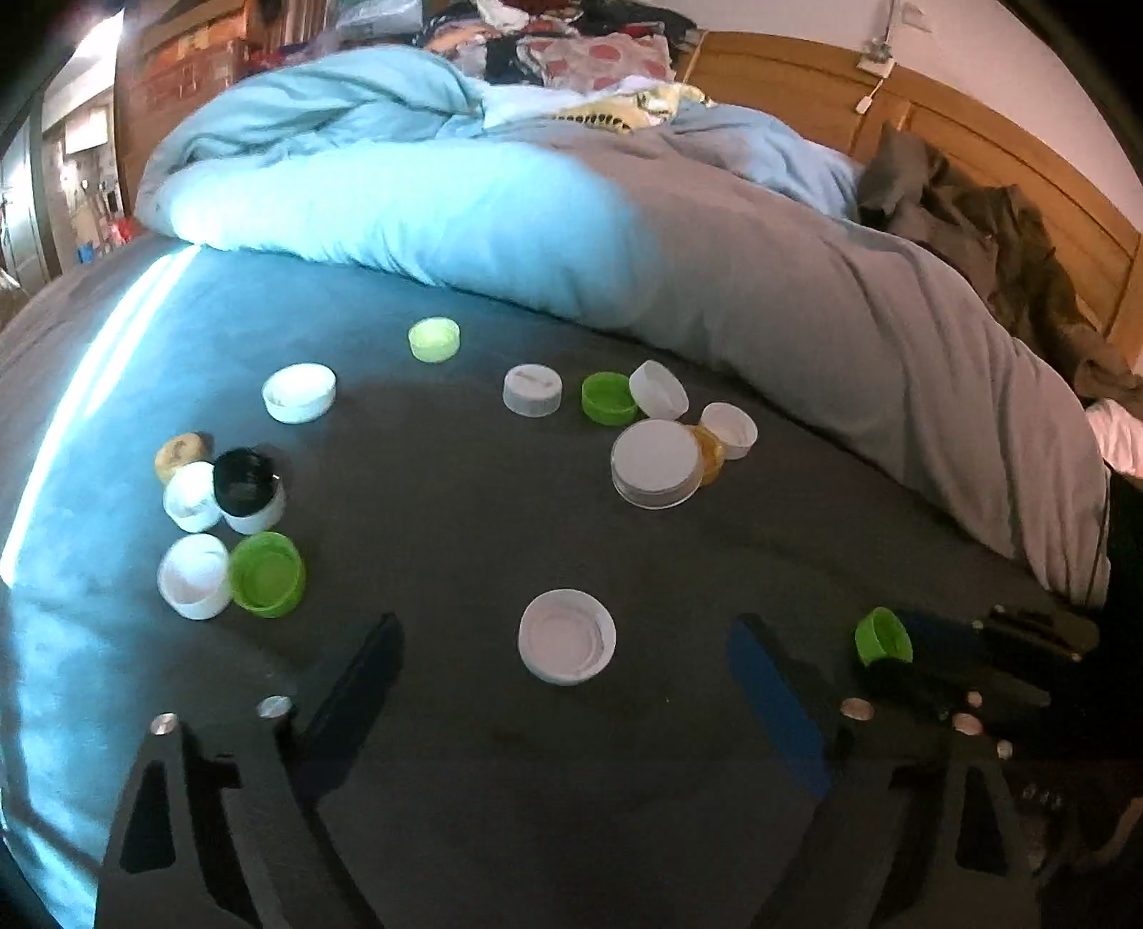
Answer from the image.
**Question:** Point to a white cap.
**Answer:** column 567, row 636

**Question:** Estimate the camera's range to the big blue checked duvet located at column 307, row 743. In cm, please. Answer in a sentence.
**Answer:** I can't answer that: there isn't a big blue checked duvet in the photo.

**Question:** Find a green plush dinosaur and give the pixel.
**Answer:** I'd need a view that shows the green plush dinosaur, and this one doesn't.

**Question:** Give a pixel on a rumpled duvet, and its distance along the optical axis in cm.
**Answer:** column 643, row 236, 21.7cm

